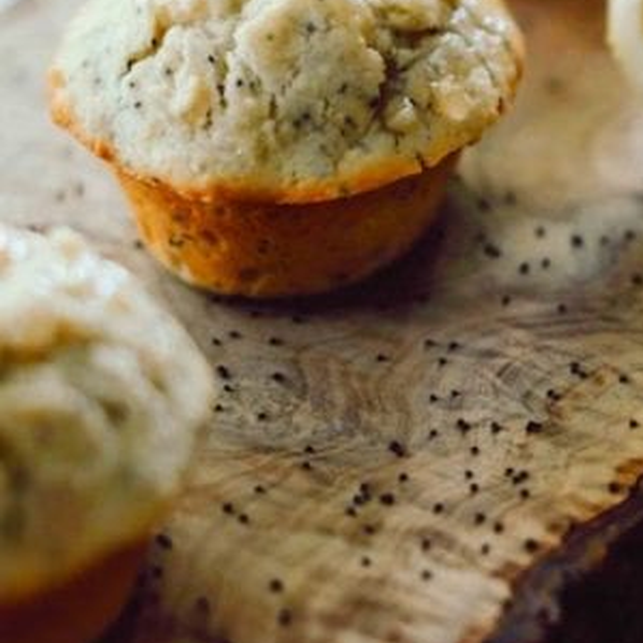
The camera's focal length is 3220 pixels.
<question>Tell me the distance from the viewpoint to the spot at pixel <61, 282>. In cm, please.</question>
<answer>47.6 cm</answer>
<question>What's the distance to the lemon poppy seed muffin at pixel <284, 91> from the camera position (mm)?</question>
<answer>522 mm</answer>
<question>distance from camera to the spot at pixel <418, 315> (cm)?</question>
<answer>54.2 cm</answer>
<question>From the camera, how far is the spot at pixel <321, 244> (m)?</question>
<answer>0.538 m</answer>
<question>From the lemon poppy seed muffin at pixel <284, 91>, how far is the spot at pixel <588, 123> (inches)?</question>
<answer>3.2 in</answer>
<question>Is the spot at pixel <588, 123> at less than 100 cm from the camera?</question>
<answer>yes</answer>
